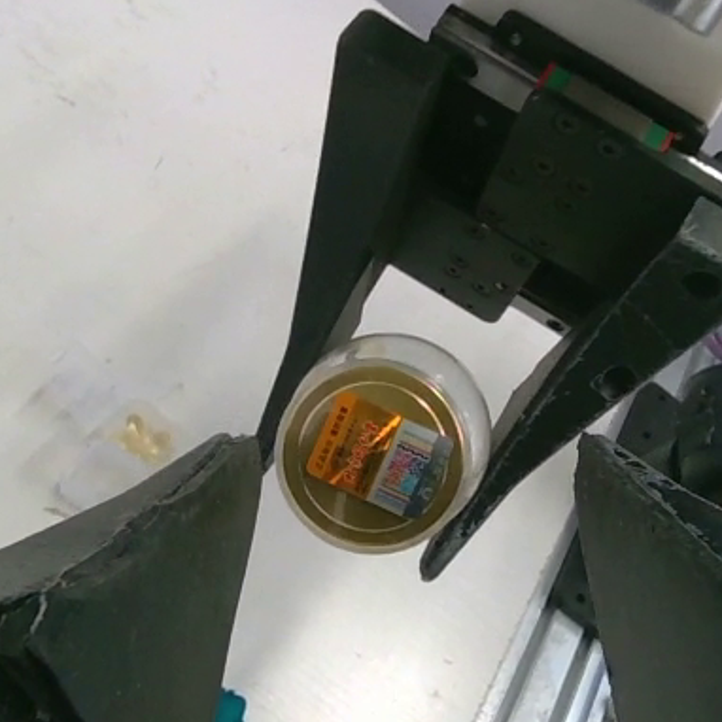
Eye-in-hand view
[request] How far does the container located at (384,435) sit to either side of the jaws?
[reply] 0.2 inches to the left.
